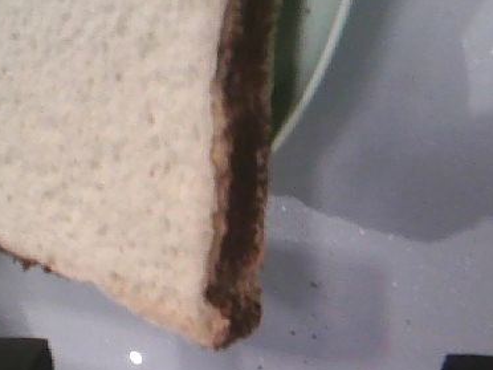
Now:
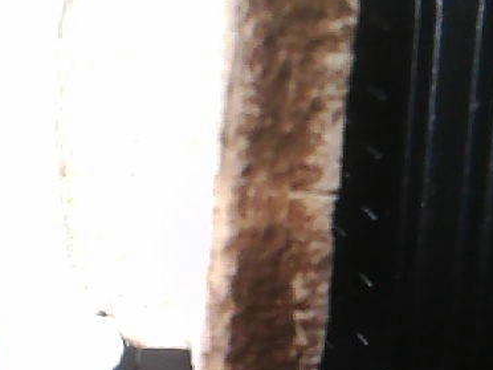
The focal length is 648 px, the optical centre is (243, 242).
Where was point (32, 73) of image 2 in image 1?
out of view
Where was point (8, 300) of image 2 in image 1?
out of view
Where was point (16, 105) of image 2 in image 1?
out of view
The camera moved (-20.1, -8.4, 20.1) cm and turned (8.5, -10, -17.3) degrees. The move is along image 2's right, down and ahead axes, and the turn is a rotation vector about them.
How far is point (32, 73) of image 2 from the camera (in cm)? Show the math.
Same point in image 1: out of view, so can't triangulate
Estimated depth ≈ 40.2 cm
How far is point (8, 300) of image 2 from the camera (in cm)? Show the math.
Same point in image 1: out of view, so can't triangulate
Estimated depth ≈ 48.4 cm
